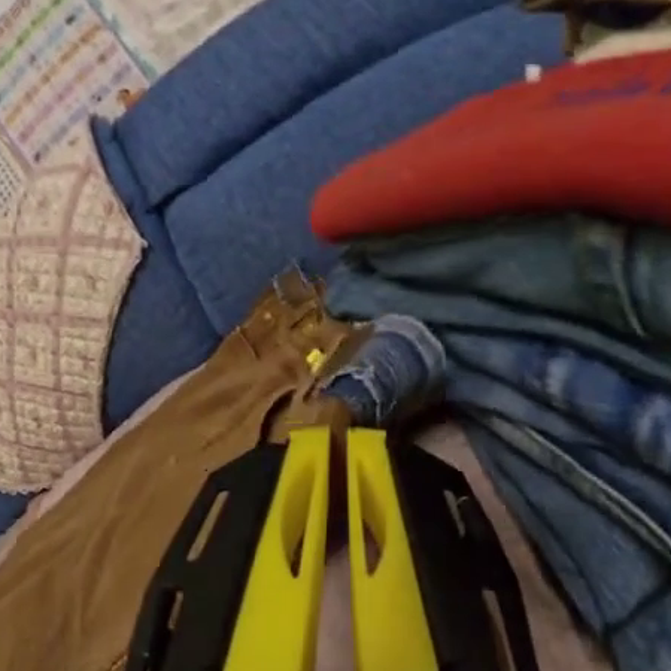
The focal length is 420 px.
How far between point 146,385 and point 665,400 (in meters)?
1.467

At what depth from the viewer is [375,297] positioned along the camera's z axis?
0.538 metres

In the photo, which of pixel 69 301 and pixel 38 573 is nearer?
pixel 38 573

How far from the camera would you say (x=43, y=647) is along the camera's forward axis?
0.591 meters

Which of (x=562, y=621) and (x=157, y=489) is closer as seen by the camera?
(x=562, y=621)

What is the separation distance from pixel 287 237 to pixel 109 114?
1419 mm

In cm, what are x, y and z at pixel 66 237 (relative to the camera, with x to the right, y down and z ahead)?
(-93.3, -38.4, 131.4)

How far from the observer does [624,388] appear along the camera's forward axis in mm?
243

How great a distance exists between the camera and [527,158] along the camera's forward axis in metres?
0.249

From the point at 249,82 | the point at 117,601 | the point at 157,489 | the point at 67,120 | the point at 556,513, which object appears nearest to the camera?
the point at 556,513

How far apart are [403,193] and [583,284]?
0.621 ft

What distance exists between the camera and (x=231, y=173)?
1258 millimetres

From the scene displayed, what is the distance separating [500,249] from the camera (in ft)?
1.033

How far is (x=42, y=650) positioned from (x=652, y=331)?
3.649 ft

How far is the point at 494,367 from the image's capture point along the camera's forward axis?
351 mm

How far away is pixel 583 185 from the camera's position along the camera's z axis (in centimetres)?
21.6

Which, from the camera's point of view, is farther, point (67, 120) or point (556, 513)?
point (67, 120)

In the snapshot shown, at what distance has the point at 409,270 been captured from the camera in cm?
45.2

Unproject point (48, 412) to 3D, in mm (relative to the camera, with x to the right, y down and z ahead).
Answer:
(-1103, 236, 1381)

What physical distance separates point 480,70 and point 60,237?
143.4 centimetres

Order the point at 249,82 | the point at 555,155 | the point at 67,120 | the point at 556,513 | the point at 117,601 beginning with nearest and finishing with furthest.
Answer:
the point at 555,155
the point at 556,513
the point at 117,601
the point at 249,82
the point at 67,120

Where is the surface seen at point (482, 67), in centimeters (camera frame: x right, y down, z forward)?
(40.1, -79.5, 107.0)

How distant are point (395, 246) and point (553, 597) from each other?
40.3 centimetres
